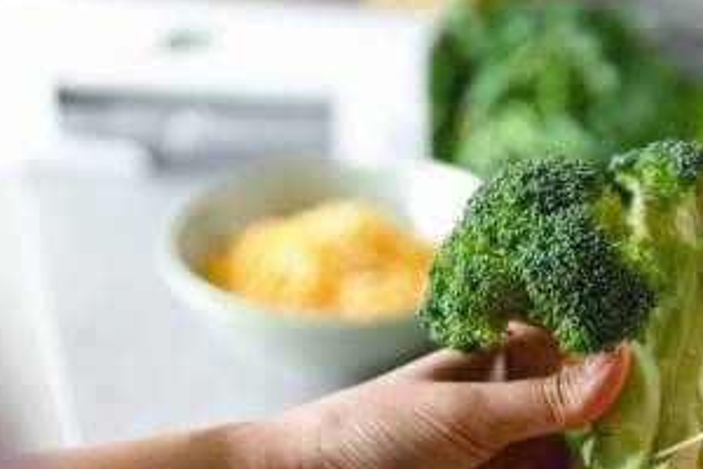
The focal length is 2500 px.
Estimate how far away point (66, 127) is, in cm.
141.1
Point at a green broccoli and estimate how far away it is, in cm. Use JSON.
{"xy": [619, 291], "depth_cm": 84.3}
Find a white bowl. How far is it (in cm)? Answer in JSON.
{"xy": [289, 195], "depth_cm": 129.2}
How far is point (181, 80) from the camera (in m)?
1.38
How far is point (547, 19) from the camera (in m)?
1.42
